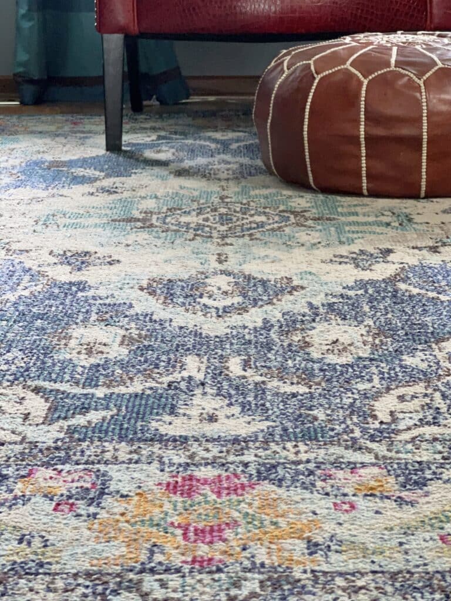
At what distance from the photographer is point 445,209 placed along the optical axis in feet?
4.29

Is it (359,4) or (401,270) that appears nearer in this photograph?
(401,270)

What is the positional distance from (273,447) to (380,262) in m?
0.50

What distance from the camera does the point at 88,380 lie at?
0.74m

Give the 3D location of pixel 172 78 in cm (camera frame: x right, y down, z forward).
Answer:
(-19, -79, 274)

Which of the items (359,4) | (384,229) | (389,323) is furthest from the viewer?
(359,4)

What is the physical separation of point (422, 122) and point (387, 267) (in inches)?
14.8

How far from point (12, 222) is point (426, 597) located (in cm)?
98

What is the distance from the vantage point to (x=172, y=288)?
0.97 meters

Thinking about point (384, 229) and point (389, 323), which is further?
point (384, 229)

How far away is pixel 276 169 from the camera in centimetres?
149

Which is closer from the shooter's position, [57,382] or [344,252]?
[57,382]

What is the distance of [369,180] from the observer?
4.45 ft

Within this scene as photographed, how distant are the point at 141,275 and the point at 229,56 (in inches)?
82.4

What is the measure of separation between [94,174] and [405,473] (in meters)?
1.19

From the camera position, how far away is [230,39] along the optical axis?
192 cm

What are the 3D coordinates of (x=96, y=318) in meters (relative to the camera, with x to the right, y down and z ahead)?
(-0.15, 0.02, 0.88)

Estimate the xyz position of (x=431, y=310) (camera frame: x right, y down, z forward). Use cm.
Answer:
(24, 1, 89)

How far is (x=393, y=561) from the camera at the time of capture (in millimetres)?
492

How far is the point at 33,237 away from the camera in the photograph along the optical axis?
1.19 meters

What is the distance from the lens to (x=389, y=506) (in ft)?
1.80

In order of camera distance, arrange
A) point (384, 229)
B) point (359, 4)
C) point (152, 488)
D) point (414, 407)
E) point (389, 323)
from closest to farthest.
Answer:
point (152, 488) < point (414, 407) < point (389, 323) < point (384, 229) < point (359, 4)

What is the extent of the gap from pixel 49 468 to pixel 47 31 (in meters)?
2.43
